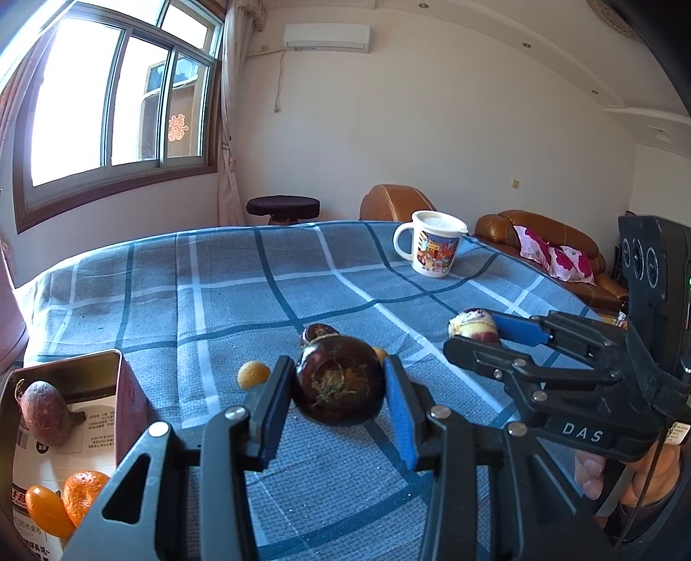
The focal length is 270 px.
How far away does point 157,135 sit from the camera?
1203mm

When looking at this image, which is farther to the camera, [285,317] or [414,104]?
[414,104]

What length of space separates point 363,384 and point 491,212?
2.922 m

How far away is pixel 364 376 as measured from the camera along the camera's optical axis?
4.22 inches

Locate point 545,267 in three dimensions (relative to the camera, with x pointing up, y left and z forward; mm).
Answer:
(238, -1790, 1754)

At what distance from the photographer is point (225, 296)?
31.4 centimetres

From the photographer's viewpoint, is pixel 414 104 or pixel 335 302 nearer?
pixel 335 302

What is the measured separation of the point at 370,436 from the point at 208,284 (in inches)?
10.97

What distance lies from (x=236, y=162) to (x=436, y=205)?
201.8 cm

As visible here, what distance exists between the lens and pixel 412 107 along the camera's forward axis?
1.924 m

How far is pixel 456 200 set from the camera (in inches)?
91.74

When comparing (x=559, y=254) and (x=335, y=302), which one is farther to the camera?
(x=559, y=254)

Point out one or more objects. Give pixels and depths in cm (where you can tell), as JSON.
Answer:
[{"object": "open tin box", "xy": [119, 375], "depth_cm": 12.6}, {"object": "mandarin", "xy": [82, 492]}, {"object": "dark brown water chestnut", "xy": [341, 399]}, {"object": "chunk", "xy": [473, 323], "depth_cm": 14.9}, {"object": "kumquat", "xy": [48, 509]}]

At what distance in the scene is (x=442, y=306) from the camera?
1.161 feet

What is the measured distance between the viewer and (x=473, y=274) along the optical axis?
1.438 ft

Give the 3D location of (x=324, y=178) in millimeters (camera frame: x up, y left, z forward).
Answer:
(1088, 124, 2300)

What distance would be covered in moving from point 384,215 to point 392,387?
4.731ft

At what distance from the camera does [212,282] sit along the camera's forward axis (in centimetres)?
33.1
